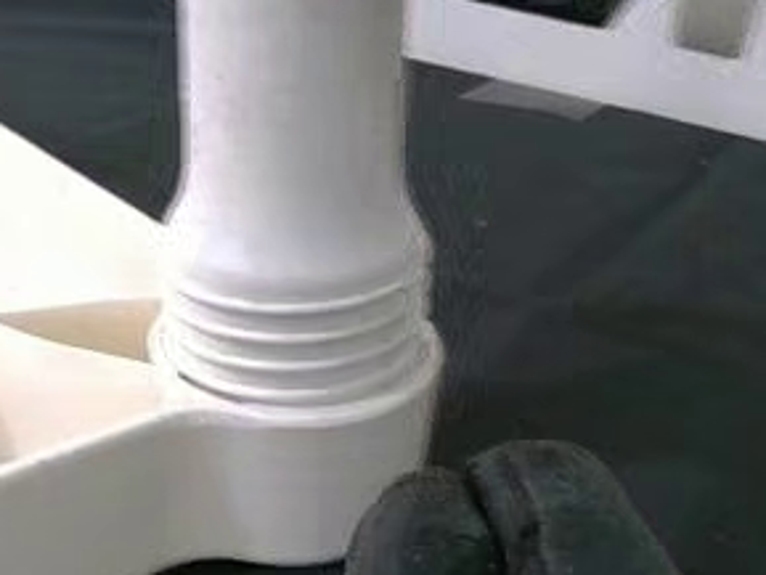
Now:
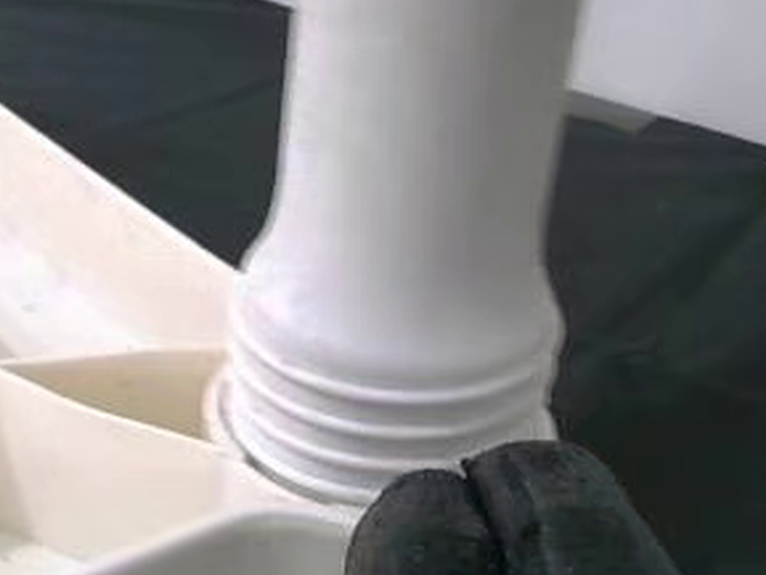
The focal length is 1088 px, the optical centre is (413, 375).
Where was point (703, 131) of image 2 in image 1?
[644, 115]
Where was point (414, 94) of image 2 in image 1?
[289, 63]
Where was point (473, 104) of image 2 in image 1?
[338, 69]
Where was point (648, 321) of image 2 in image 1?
[574, 280]
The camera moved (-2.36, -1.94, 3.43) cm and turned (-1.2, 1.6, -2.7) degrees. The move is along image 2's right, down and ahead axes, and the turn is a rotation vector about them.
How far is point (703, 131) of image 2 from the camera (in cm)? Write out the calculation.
Same point in image 1: (644, 115)
Lens distortion: small
Corrected for the turn = (644, 115) rotated by (1.2, -1.6, 2.7) degrees = (626, 103)
Parallax in x = 626 − 703 = -77 px
Pixels from centre = 626 − 413 = 213 px
Depth = (focal length × move right − pixels from centre × move ahead) / parallax = (1088 × (-2.36) − 213 × 3.43) / (-77) = (-2567.68 − 730.59) / (-77) = -3298.27 / (-77) = 42.8 cm
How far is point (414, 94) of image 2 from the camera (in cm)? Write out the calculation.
Same point in image 1: (289, 63)
Lens distortion: small
Corrected for the turn = (289, 63) rotated by (1.2, -1.6, 2.7) degrees = (273, 31)
Parallax in x = 273 − 414 = -141 px
Pixels from centre = 273 − 413 = -140 px
Depth = (focal length × move right − pixels from centre × move ahead) / parallax = (1088 × (-2.36) − (-140) × 3.43) / (-141) = (-2567.68 − (-480.2)) / (-141) = -2087.48 / (-141) = 14.8 cm
